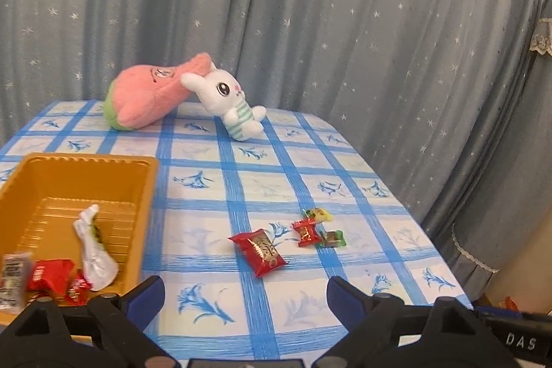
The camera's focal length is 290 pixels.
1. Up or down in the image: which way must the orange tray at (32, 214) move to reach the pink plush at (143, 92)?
up
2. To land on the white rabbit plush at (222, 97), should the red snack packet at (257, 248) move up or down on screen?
up
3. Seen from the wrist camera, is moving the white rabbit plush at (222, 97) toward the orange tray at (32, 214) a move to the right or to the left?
left
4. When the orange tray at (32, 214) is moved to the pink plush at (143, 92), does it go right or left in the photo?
right
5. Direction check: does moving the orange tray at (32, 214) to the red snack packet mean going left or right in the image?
right
